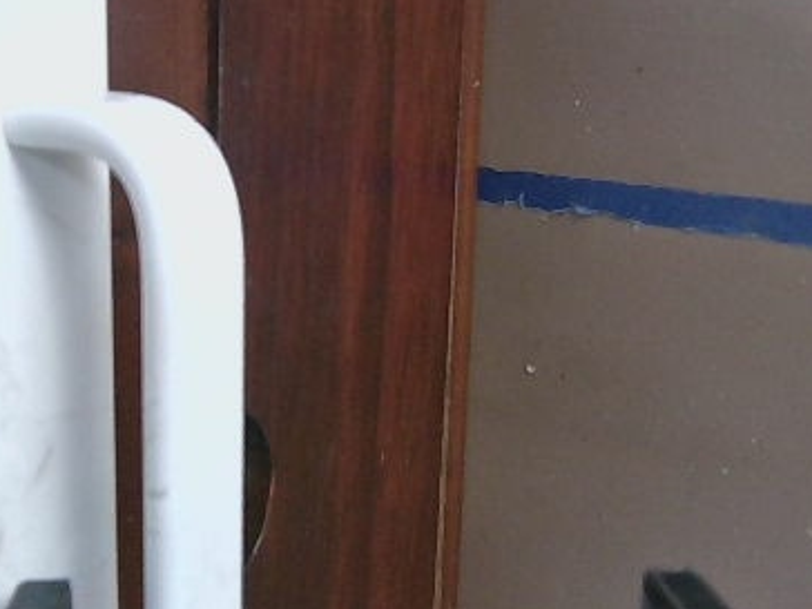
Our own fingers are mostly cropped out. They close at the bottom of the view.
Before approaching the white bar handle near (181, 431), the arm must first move 0.023 m to the left and 0.036 m up.
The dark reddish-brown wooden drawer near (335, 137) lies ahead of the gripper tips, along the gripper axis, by 0.063 m.
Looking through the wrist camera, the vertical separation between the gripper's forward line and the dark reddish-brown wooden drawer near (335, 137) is 0.071 m up.
